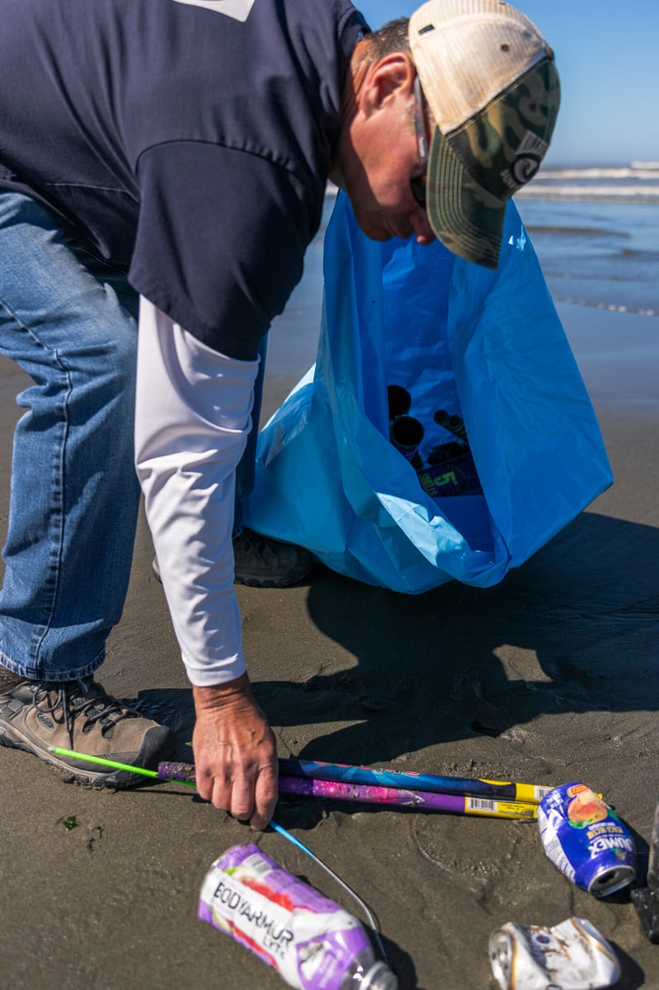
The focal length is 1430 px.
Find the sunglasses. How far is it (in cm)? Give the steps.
Pixel: (421, 145)
Edge pixels: (416, 75), (420, 205)
Size in pixels = sqrt((420 - 416)^2 + (205 - 75)^2) = 130 px
Real size ≈ 14.5 cm
Depth = focal length * real size / size in pixels = 1430 * 14.5 / 130 = 159.5 cm
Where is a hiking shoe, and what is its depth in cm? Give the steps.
Pixel: (264, 563)
Edge pixels: (153, 560), (312, 563)
Size in pixels = sqrt((312 - 153)^2 + (563 - 560)^2) = 159 px
Real size ≈ 26.4 cm
Depth = focal length * real size / size in pixels = 1430 * 26.4 / 159 = 237.4 cm
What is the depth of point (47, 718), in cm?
190.9
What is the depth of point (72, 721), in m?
1.91
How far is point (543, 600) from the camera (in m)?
2.33
